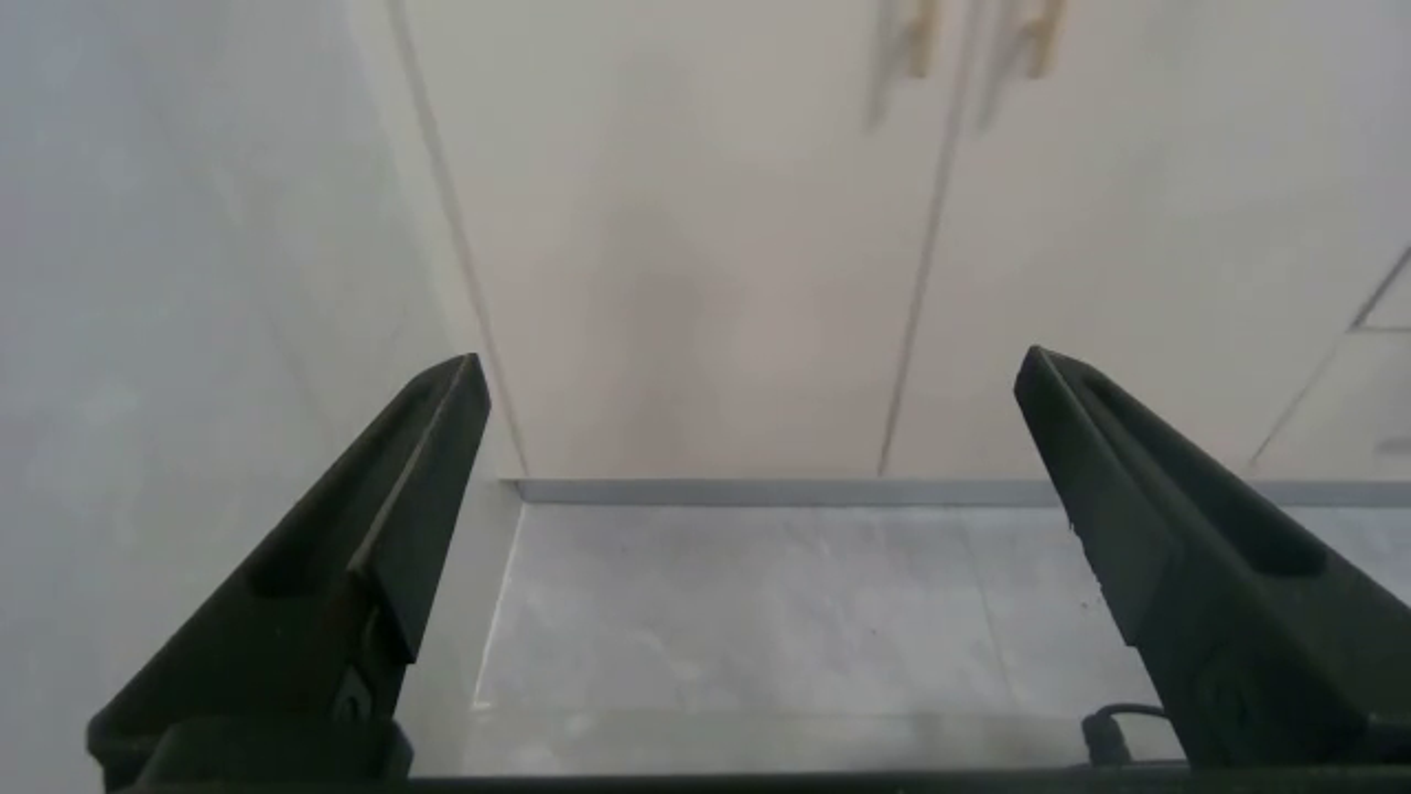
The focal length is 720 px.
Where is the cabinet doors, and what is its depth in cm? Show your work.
Position in the image: (706, 221)
Opposite edges: (468, 238), (927, 238)
Size in the image = 927 − 468 = 459 px
Real size ≈ 39.3 cm
Depth = focal length × real size / size in the image = 720 × 39.3 / 459 = 61.6 cm
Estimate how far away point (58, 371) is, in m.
0.34
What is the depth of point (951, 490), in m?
0.93
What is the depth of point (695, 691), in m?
0.76
